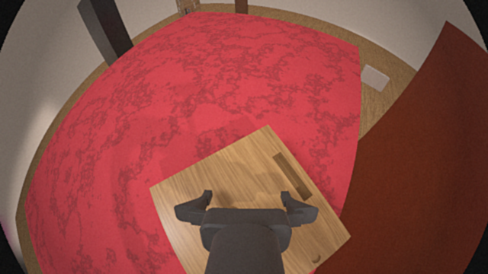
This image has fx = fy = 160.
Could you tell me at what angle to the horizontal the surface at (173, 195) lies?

0°

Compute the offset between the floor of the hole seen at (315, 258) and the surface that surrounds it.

0.4 cm

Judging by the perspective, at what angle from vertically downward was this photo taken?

30°

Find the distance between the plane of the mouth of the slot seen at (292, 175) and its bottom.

2.2 cm

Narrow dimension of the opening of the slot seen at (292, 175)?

1.5 cm

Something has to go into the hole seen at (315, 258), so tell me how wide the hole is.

1.4 cm

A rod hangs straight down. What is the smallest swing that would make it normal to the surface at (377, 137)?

90°

